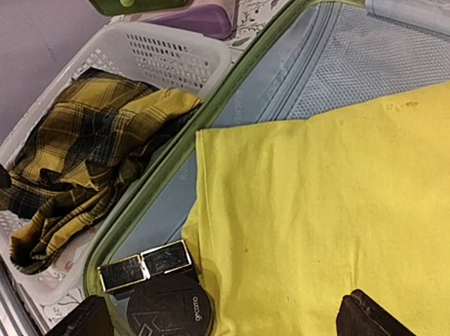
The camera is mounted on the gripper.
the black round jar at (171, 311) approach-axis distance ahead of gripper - 8.3 cm
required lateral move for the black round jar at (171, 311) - Left
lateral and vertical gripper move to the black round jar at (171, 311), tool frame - Left 3.6 cm, then down 11.4 cm
